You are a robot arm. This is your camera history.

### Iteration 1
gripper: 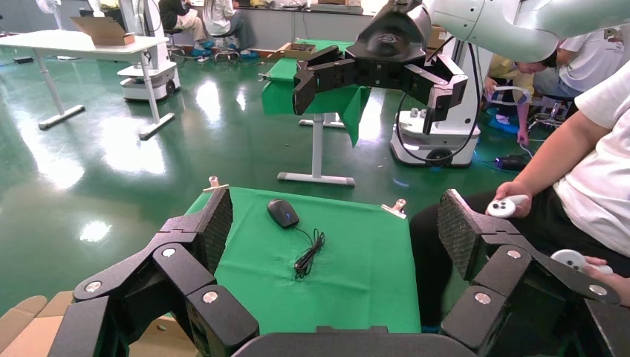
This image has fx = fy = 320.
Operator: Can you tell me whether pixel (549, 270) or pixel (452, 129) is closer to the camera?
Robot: pixel (549, 270)
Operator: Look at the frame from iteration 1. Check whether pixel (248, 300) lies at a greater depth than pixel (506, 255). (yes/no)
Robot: Yes.

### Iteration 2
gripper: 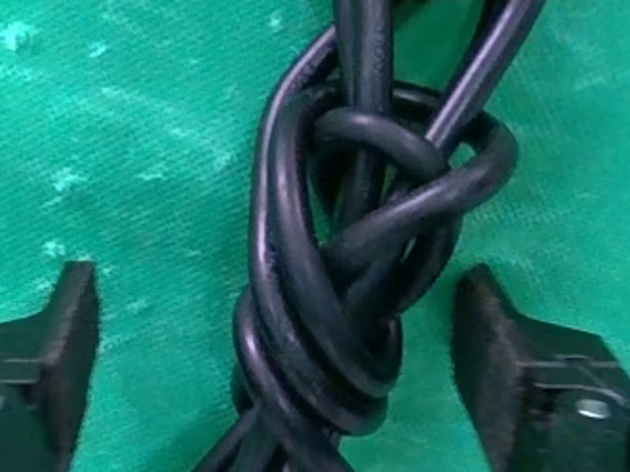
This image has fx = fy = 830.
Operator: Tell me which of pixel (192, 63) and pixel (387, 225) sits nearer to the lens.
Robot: pixel (387, 225)

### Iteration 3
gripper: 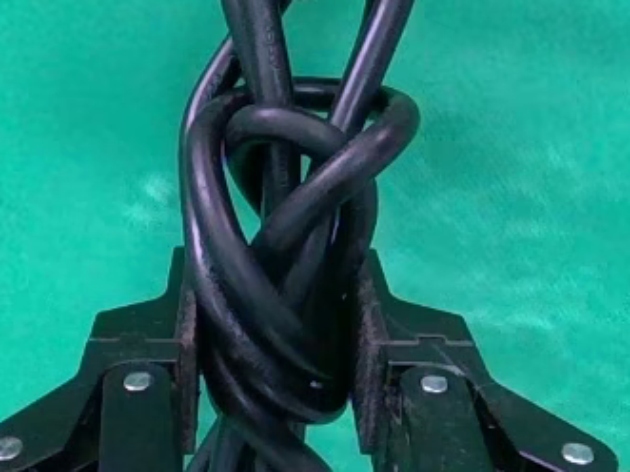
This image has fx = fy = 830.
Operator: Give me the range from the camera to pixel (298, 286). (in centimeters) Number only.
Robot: 14.7
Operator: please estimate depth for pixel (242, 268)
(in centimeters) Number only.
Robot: 13.8
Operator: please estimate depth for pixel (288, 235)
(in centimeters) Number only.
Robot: 14.2

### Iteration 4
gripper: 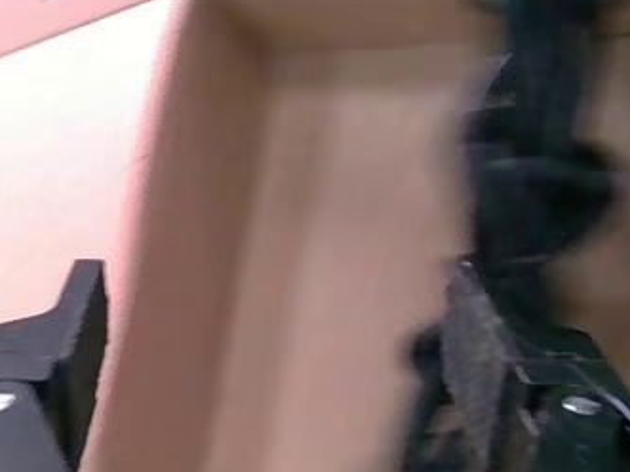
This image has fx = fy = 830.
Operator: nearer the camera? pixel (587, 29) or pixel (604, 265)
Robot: pixel (587, 29)
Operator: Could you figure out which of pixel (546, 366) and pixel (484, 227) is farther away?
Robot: pixel (484, 227)
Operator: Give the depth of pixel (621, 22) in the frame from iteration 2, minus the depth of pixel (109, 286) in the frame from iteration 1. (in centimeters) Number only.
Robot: 6.7

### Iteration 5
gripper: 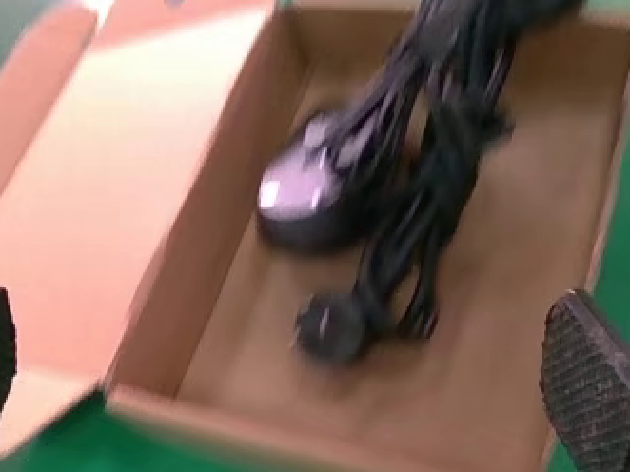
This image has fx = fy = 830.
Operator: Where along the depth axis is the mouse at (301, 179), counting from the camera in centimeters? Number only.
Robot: 40.6
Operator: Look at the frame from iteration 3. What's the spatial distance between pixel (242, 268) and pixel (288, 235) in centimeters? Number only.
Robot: 1.0
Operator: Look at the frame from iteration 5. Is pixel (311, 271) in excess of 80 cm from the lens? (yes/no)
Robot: No.
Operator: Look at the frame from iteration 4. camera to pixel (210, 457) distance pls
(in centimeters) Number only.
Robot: 29.0
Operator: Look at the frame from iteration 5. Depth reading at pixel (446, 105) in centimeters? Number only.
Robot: 37.8
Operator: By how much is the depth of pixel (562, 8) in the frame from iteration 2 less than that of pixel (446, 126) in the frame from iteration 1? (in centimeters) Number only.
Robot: 213.7
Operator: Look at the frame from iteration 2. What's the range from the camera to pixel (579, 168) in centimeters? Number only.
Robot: 16.2
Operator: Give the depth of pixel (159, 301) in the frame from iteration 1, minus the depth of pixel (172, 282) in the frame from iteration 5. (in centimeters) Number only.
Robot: -29.2
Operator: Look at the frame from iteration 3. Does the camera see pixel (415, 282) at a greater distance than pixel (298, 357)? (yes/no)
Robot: Yes.
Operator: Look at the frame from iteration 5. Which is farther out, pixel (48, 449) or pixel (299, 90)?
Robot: pixel (299, 90)
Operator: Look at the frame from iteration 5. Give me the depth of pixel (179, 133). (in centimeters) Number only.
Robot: 49.2
